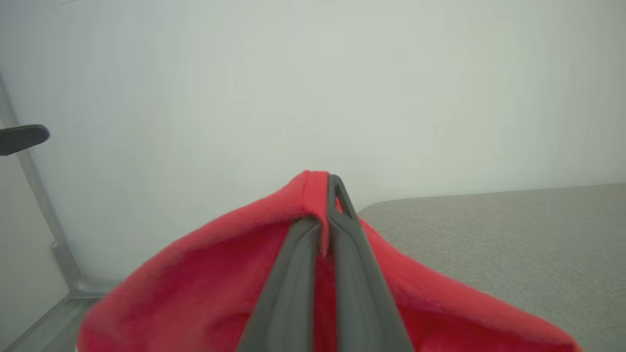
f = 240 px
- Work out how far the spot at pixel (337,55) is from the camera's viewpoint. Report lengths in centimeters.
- Around 51.3 cm.
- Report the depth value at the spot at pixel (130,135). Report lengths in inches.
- Around 22.6 in.
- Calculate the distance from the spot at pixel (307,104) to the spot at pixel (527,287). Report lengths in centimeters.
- Around 48.2 cm.
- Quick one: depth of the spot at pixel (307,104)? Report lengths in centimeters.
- Around 55.2 cm.
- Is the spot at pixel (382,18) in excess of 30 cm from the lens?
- Yes.
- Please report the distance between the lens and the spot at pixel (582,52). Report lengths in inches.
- Around 19.6 in.
